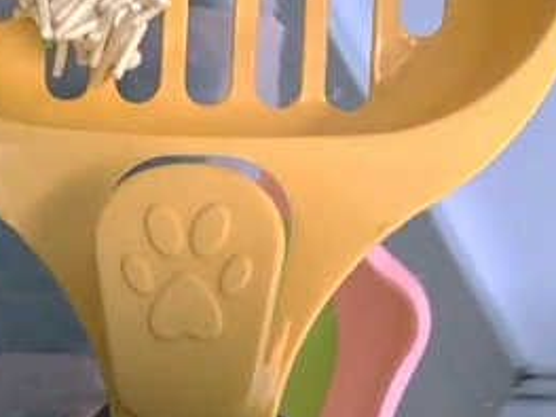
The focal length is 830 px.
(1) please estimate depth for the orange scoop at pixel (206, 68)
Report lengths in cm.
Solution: ~12.8 cm
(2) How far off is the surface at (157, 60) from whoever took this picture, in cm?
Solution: ~12.9 cm
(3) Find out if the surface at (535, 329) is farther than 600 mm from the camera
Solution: yep
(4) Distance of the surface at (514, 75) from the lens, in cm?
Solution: ~10.9 cm
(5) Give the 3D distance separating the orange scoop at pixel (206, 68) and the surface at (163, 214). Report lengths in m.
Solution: ~0.039 m
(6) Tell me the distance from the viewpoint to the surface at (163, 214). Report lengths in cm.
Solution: ~9.6 cm
